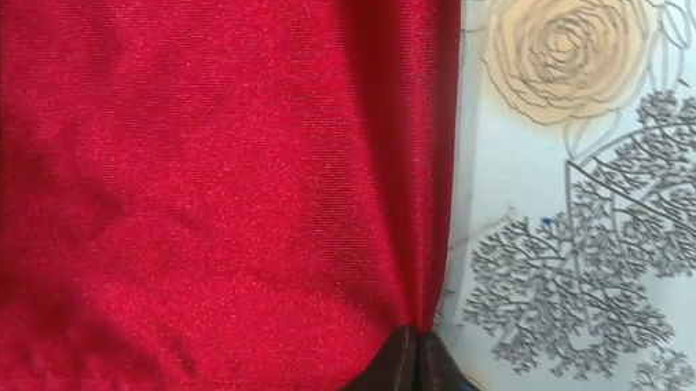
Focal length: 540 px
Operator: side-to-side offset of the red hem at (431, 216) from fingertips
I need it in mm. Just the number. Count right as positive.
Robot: 4
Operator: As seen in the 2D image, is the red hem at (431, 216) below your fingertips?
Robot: no
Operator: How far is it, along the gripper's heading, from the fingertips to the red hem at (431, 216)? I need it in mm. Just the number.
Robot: 21
